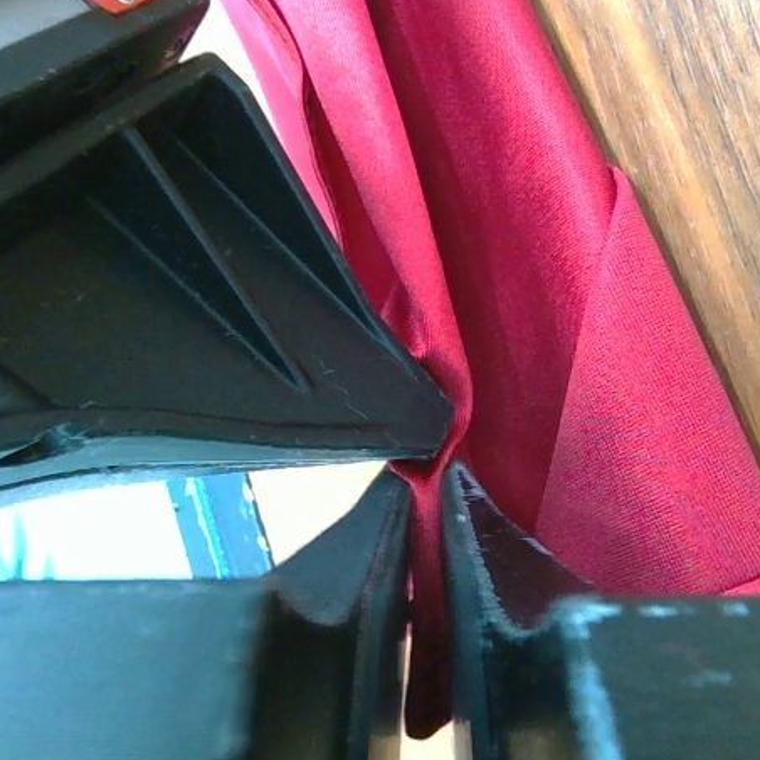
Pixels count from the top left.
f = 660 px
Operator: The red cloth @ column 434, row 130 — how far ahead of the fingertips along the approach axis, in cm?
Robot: ~5.7 cm
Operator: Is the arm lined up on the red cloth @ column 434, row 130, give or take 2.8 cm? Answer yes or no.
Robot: no
